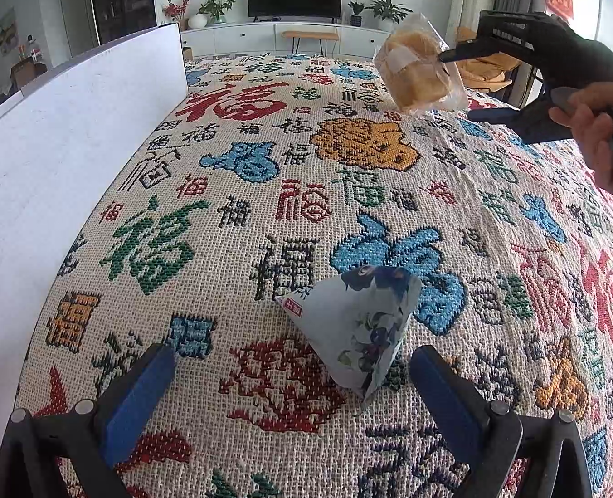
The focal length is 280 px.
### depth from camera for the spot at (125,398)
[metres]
Around 0.061 metres

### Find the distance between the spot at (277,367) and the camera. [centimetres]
Around 10.5 centimetres

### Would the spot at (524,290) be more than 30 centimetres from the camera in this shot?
No

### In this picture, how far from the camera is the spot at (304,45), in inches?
Around 80.4 inches

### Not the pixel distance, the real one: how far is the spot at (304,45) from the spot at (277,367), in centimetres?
Around 271.5 centimetres

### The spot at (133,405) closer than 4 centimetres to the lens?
No

